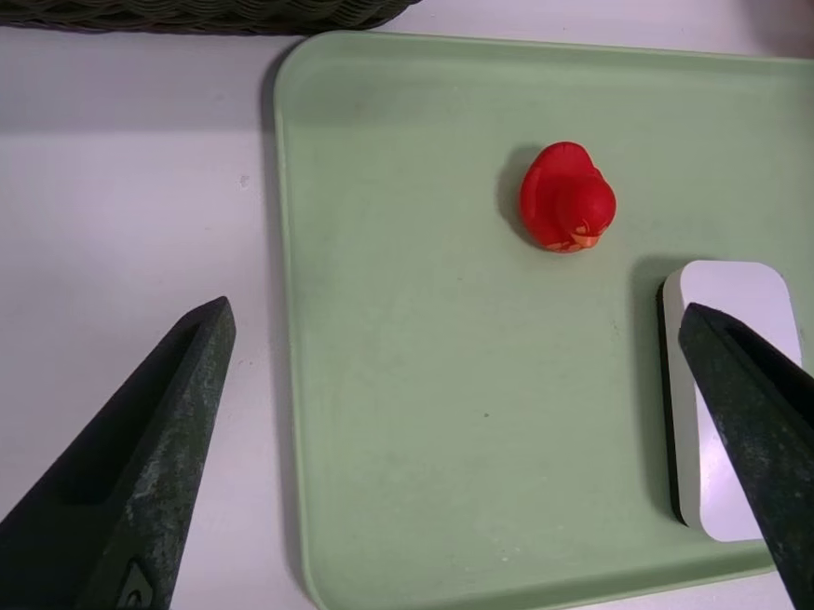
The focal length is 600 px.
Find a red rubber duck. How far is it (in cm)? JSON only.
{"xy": [567, 198], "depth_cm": 26.2}
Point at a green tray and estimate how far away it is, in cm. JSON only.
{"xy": [481, 429], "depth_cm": 27.5}
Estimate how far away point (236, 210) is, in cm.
26.7
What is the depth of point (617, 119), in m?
0.31
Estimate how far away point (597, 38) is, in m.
0.32
